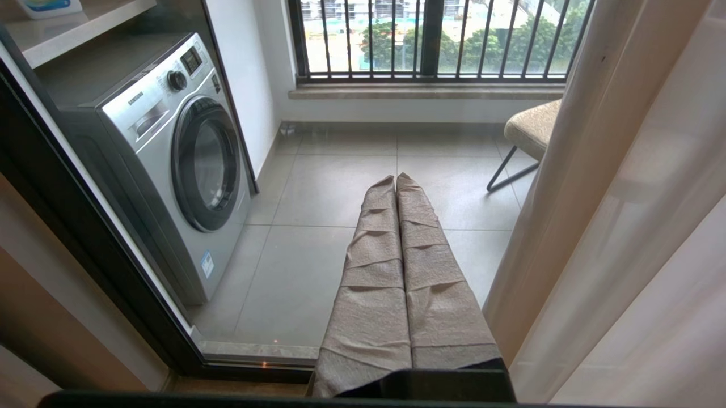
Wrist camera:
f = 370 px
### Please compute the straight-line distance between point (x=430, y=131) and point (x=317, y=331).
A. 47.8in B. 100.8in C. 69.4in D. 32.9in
A. 47.8in

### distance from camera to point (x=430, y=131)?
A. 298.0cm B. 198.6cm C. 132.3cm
B. 198.6cm

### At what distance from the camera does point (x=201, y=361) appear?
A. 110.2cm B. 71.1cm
A. 110.2cm

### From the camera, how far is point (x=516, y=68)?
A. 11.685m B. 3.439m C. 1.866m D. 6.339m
C. 1.866m

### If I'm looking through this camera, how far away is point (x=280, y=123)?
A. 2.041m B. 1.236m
A. 2.041m

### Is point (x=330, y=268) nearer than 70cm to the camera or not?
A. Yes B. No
B. No

